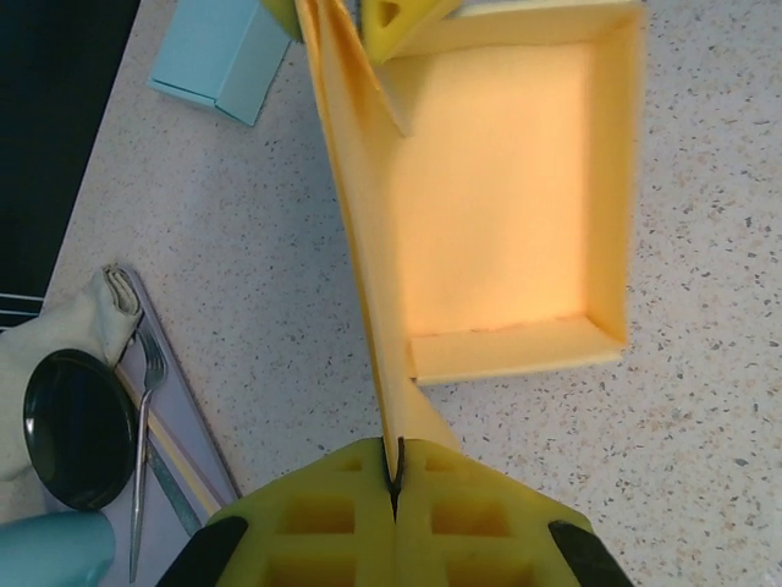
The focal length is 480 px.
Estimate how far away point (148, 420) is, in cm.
42.4
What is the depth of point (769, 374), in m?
0.238
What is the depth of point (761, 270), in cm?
24.5
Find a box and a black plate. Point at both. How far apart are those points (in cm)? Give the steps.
Box: at (224, 48), depth ≈ 38.7 cm
Black plate: at (80, 412), depth ≈ 44.4 cm
Offset in the image plane ≈ 35.0 cm
Depth offset = 44.4 − 38.7 = 5.7 cm
Total distance = √(offset in the image plane² + depth offset²) = √(35.0² + 5.7²) = 35.5 cm
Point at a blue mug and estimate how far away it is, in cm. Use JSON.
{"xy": [53, 549], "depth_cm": 38.4}
